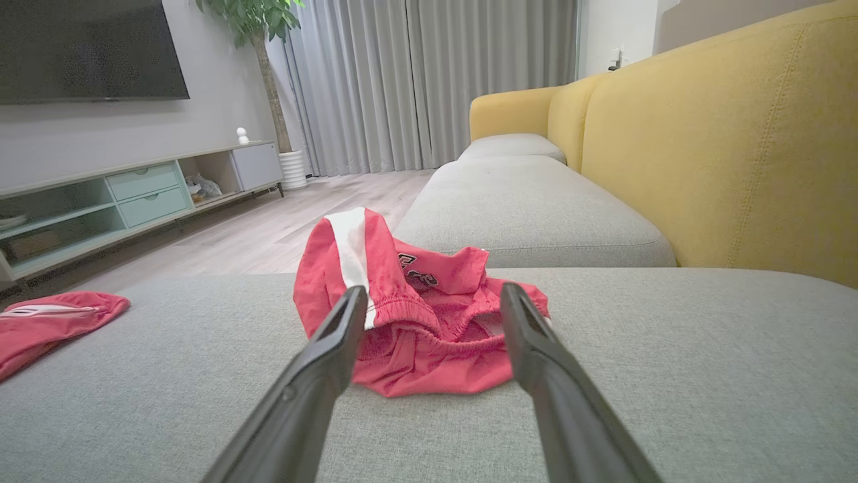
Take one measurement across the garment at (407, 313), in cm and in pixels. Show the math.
True span: about 12.2 cm
Endpoints: (380, 392), (429, 251)
Span in the image = sqrt((429 - 380)^2 + (392 - 251)^2) = 149 px
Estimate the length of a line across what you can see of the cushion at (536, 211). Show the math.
True span: about 51.2 cm
Endpoints: (408, 211), (633, 211)
Span in the image = 633 - 408 = 225 px
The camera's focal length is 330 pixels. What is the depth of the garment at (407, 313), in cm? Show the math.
Distance from the camera = focal length * true span / span in the image = 330 * 12.2 / 149 = 27.0 cm
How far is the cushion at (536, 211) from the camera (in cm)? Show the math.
Distance from the camera = focal length * true span / span in the image = 330 * 51.2 / 225 = 75.1 cm
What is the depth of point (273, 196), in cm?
311.5
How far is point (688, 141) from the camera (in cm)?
59.1
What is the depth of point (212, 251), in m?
1.820
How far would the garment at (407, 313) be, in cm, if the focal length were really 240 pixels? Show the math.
Distance from the camera = focal length * true span / span in the image = 240 * 12.2 / 149 = 19.7 cm
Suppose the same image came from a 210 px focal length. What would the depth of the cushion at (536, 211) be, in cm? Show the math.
Distance from the camera = focal length * true span / span in the image = 210 * 51.2 / 225 = 47.8 cm
